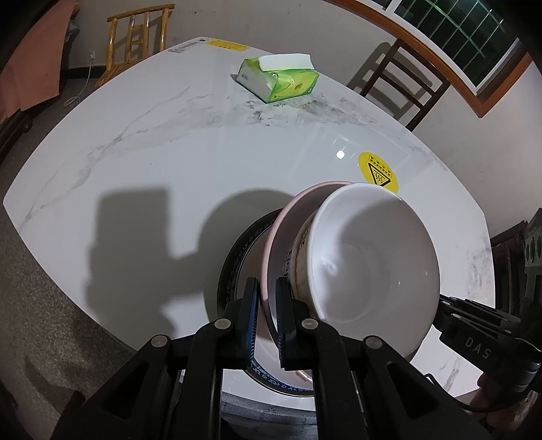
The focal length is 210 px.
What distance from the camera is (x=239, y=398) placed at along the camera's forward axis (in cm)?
15.8

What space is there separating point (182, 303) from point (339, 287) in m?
0.142

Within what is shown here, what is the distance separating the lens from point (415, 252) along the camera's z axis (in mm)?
137

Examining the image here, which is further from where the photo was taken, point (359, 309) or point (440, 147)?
point (440, 147)

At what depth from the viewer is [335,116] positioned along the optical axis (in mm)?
371

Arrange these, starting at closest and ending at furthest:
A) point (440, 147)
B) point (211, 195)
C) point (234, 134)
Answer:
1. point (211, 195)
2. point (234, 134)
3. point (440, 147)

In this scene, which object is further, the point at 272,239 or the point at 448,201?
the point at 448,201

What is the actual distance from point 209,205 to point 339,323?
17.5cm

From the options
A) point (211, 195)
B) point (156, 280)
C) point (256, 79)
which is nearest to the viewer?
point (156, 280)

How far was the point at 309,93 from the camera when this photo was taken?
37.7cm

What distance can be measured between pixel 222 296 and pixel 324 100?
442 millimetres

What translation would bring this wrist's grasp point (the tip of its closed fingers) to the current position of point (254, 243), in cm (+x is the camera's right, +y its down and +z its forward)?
(-1.4, -2.3, 5.4)

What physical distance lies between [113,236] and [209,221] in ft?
0.368

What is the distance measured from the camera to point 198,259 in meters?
0.199

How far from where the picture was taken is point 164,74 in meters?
0.301

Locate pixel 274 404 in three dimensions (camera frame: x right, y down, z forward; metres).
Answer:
(0.004, 0.180, 0.159)

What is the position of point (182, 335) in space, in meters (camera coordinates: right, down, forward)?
(-0.083, 0.100, 0.166)

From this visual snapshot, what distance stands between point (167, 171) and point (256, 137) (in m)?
0.135

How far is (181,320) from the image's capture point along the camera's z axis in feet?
0.563

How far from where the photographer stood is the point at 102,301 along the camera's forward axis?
0.151 meters

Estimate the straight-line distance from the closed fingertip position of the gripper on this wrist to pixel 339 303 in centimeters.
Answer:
6.0

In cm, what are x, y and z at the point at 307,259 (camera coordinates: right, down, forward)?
(1.7, 1.4, 9.7)

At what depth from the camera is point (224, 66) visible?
0.354 m

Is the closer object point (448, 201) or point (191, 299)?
point (191, 299)

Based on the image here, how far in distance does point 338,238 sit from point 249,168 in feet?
0.509

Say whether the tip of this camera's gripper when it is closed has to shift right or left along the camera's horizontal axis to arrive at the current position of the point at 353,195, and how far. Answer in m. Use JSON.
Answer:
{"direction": "right", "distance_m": 0.056}

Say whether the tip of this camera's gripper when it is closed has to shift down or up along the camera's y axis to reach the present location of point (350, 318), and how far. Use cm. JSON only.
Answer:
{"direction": "down", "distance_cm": 3.4}
